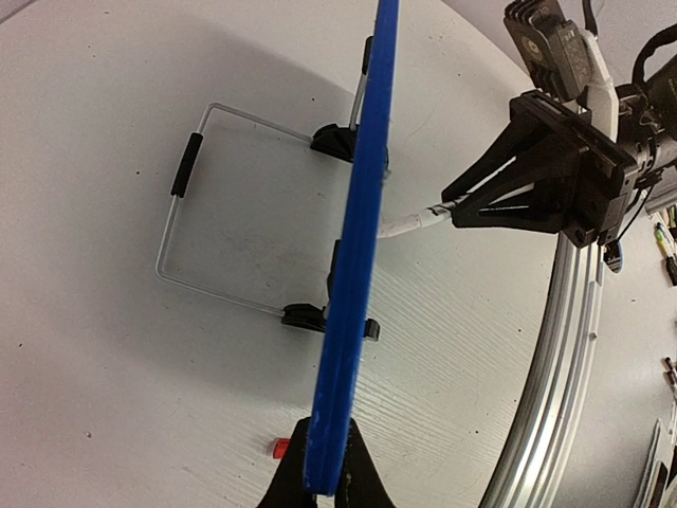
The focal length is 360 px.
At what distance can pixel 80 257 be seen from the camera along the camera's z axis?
0.216 metres

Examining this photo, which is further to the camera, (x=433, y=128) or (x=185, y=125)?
(x=433, y=128)

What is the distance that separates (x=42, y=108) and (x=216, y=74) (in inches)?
6.51

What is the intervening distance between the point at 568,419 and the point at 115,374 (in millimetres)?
460

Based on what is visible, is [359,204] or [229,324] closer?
[359,204]

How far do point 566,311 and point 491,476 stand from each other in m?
0.218

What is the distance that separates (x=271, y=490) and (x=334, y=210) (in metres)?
0.257

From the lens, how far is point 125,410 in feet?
0.652

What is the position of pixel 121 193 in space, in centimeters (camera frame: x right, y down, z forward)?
(-15.7, -4.1, 24.0)

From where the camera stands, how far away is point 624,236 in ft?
1.670

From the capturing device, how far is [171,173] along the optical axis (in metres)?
0.259

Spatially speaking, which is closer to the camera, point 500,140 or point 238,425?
point 500,140

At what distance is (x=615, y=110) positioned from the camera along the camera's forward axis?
0.146 metres

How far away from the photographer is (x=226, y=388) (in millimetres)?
230

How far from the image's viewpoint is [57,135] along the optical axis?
9.02 inches

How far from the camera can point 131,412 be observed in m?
0.200

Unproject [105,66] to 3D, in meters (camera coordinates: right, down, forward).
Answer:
(-0.208, -0.168, 0.260)

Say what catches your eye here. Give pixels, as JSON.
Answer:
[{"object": "wire stand", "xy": [187, 165]}]
